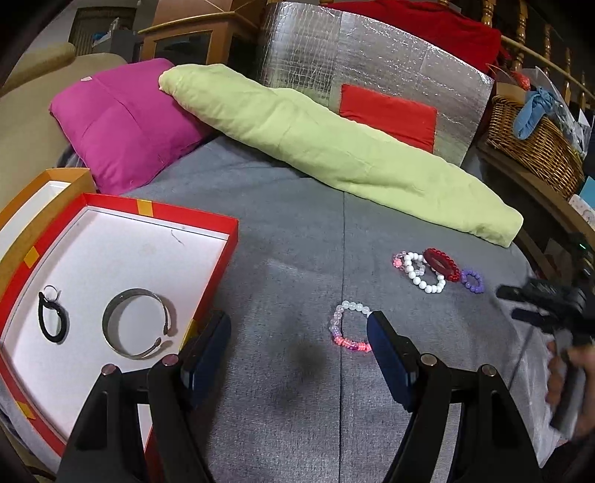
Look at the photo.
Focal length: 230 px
What's the depth of pixel [306, 299] in this frame?
1. 45.6 centimeters
2. 21.1 centimeters
3. 9.8 centimeters
4. 98.4 centimeters
Answer: 2.
Next: pixel [402, 239] or pixel [168, 325], which is closer to the camera?
1. pixel [402, 239]
2. pixel [168, 325]
Answer: 2.
Tell me which of pixel [431, 119] and pixel [445, 188] is more distant from the lens.
1. pixel [431, 119]
2. pixel [445, 188]
Answer: 1.
Answer this for the image: pixel [353, 114] closer to the camera than pixel [443, 174]?
1. No
2. Yes
Answer: 1.
Let me check the distance from pixel [402, 239] to pixel [445, 188].
1. 15.5 centimeters
2. 10.4 centimeters
3. 22.9 centimeters
4. 34.1 centimeters
Answer: 3.
How far is it from pixel [168, 325] over to pixel [353, 114]?
1. 90.9 centimeters
2. 22.4 centimeters
3. 45.1 centimeters
Answer: 1.
